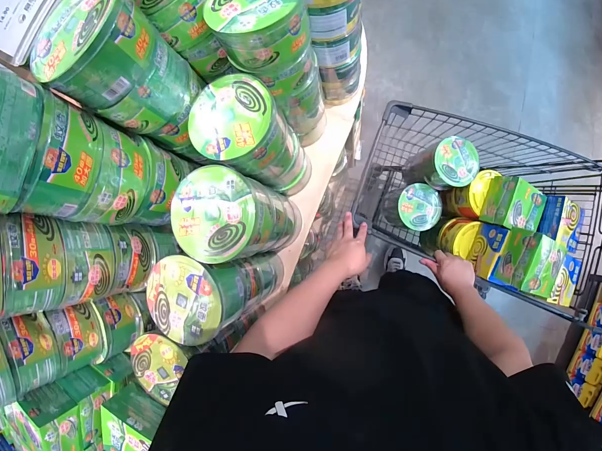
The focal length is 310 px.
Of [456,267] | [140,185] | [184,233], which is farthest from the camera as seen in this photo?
[456,267]

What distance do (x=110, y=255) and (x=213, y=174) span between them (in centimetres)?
19.9

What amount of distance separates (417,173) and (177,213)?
2.309 ft

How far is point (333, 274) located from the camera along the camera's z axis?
56.2cm

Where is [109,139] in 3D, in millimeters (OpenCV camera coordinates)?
(-241, -98, 316)

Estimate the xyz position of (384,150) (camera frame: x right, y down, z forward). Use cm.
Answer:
(28.2, -25.4, 99.7)

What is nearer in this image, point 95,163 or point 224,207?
point 95,163

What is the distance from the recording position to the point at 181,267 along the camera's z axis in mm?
425

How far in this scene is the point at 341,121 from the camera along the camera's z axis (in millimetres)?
789

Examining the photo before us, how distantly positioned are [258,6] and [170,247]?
0.436 meters

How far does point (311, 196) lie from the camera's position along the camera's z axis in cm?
79.6

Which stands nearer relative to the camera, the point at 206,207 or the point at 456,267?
the point at 206,207

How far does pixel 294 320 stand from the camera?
0.449m

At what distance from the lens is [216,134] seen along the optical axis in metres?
0.420

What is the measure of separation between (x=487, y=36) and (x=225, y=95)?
171.6 centimetres

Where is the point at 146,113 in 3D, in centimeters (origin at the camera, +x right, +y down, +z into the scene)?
(-21.0, -14.0, 35.0)

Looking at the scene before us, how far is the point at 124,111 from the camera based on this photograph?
0.323 metres

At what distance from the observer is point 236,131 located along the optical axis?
0.419 m

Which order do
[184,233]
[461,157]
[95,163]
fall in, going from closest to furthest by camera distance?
1. [95,163]
2. [184,233]
3. [461,157]

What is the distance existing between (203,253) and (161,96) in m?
0.220

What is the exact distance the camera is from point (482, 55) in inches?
51.43

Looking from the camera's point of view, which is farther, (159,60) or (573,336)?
(573,336)

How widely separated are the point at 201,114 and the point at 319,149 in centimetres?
43.2
